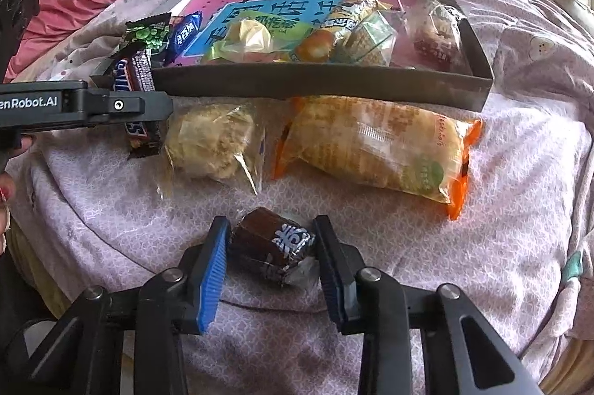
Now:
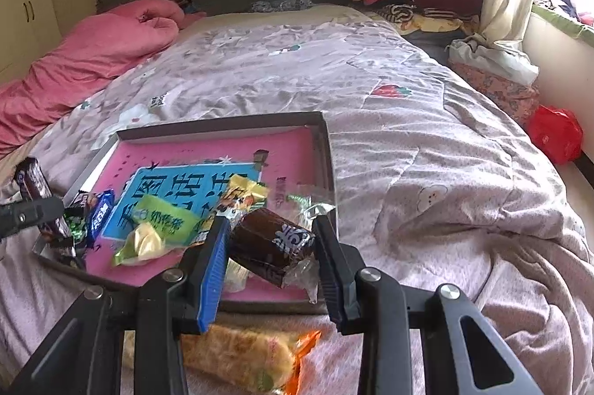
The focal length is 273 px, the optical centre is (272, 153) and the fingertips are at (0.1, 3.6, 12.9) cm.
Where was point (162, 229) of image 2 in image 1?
[271, 27]
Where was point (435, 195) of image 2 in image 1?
[544, 46]
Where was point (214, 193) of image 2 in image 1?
[324, 13]
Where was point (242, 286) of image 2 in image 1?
[388, 60]
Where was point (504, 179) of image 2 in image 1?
out of view
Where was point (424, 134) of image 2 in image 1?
[520, 9]
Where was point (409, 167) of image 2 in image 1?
[514, 24]
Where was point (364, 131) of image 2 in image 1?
out of view
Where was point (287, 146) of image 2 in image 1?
out of view
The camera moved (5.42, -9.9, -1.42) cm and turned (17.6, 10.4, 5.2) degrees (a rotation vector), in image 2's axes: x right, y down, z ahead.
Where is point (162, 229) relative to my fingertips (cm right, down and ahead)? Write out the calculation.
Same point in image 1: (271, 27)
Lens distortion: too large to triangulate
Depth by eye ≈ 22.5 cm
Right of the camera ≈ -10.0 cm
Down from the camera ≈ 7.0 cm
From the fingertips = (right, down, depth) − fingertips = (-10.0, 7.0, 22.5) − (0.1, 3.6, 12.9) = (-10.1, 3.4, 9.6) cm
Is that point where the fingertips would close? no
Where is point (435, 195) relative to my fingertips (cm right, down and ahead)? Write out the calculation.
Same point in image 1: (544, 46)
Lens distortion: too large to triangulate
Depth by eye ≈ 20.6 cm
Right of the camera ≈ 14.3 cm
Down from the camera ≈ 3.7 cm
From the fingertips = (right, down, depth) − fingertips = (14.3, 3.7, 20.6) − (0.1, 3.6, 12.9) = (14.2, 0.1, 7.7) cm
Is that point where the fingertips would close? no
